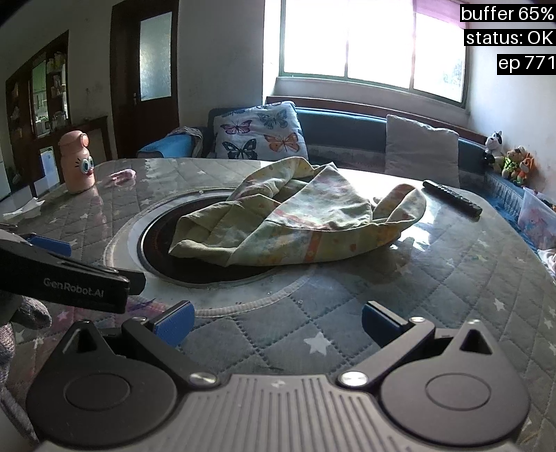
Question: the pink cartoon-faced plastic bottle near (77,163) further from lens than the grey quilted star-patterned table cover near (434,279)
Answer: yes

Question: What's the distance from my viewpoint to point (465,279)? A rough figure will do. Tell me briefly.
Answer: Around 11 in.

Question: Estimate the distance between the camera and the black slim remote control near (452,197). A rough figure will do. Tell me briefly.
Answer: Around 19 in.

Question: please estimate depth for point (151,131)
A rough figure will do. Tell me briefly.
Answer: Around 89 in.

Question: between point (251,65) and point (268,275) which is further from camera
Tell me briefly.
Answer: That would be point (251,65).

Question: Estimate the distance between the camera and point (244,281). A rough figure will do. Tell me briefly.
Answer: I'd say 11 in.

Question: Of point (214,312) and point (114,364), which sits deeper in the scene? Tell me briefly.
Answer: Point (214,312) sits farther back.

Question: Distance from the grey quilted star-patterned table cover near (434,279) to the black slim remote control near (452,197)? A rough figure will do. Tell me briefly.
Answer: 13 in

